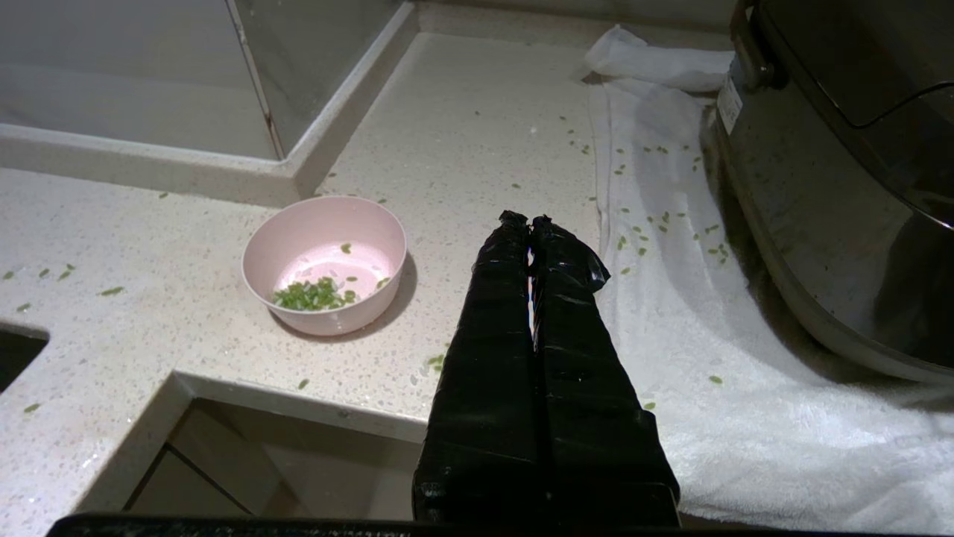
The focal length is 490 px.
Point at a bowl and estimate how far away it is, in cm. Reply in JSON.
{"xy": [332, 237], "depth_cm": 41.2}
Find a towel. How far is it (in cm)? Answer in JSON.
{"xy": [809, 441], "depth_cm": 31.1}
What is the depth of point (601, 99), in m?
0.592
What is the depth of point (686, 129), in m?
0.545
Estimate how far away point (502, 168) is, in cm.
50.1
